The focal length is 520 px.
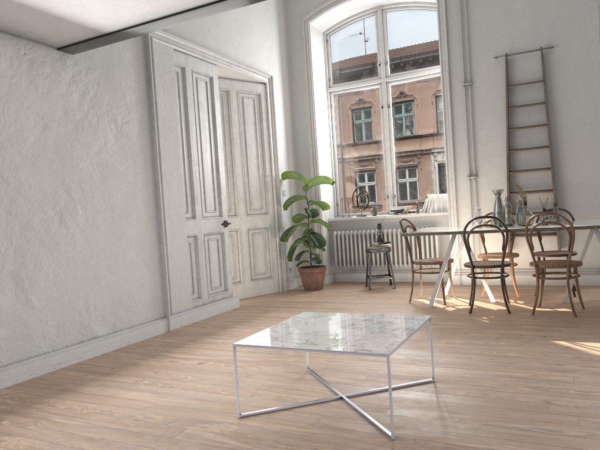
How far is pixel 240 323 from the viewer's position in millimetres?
5184

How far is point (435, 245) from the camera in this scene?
7.07 meters

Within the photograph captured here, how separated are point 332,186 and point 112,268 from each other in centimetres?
412

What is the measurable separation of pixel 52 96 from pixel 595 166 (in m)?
5.62

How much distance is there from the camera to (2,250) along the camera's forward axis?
361cm

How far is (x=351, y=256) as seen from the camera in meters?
7.43

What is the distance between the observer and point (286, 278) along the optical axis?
712 centimetres

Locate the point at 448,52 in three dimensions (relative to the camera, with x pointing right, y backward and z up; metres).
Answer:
(1.88, -6.61, 2.18)

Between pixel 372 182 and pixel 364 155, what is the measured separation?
16.8 inches

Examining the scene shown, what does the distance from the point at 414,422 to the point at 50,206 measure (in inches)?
120

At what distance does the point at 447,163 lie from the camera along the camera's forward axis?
667 centimetres

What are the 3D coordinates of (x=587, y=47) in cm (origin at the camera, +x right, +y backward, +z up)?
(326, -592, 200)

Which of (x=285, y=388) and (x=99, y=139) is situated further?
(x=99, y=139)

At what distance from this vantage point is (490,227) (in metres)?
5.25

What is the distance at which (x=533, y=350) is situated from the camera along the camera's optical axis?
11.8ft

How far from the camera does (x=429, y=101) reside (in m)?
7.24

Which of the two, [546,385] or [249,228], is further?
[249,228]

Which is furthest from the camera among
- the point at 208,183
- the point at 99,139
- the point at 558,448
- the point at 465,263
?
the point at 208,183

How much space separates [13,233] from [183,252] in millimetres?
1841

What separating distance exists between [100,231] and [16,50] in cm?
149

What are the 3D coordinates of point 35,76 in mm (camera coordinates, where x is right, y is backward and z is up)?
(-1977, -3909, 1113)

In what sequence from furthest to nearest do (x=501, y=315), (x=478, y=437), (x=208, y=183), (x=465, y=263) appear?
(x=208, y=183) > (x=465, y=263) > (x=501, y=315) > (x=478, y=437)

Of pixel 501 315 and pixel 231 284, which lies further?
pixel 231 284
